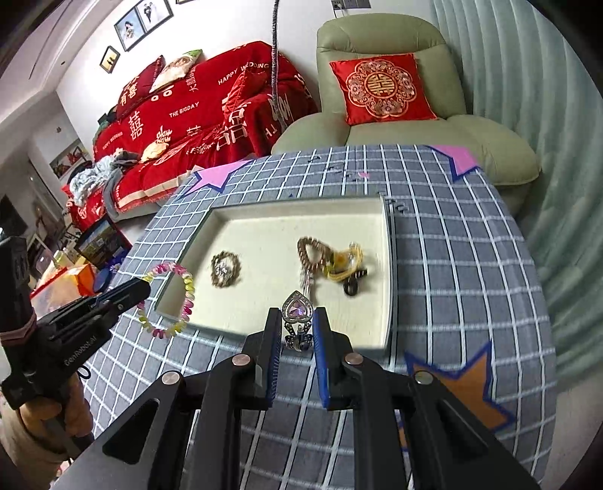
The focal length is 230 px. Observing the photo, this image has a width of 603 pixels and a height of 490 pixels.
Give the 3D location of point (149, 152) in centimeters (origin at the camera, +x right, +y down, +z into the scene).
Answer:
(-114.4, -82.6, 142.7)

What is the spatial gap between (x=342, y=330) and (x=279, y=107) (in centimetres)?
101.2

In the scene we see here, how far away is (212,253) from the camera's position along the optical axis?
359mm

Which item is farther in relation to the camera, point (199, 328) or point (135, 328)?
point (135, 328)

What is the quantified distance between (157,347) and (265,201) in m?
0.28

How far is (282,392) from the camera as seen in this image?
0.670 feet

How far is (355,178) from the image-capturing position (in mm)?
393

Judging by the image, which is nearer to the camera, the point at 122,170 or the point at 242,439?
the point at 242,439

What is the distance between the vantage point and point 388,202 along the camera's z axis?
1.097ft

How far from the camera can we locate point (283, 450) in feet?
0.54

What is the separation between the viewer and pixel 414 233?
0.937 feet

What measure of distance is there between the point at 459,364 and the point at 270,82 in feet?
4.92

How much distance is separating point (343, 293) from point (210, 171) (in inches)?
20.96

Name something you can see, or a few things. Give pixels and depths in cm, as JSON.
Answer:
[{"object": "faceted purple heart pendant", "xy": [298, 311], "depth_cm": 12.7}, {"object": "checked worktop", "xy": [464, 256], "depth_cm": 24.2}]

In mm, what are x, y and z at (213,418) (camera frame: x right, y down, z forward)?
(-21, 41, 46)

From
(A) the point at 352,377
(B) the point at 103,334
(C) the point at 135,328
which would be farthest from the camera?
(C) the point at 135,328

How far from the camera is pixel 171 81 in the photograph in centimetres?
118.1

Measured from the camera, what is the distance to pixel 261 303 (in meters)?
0.28
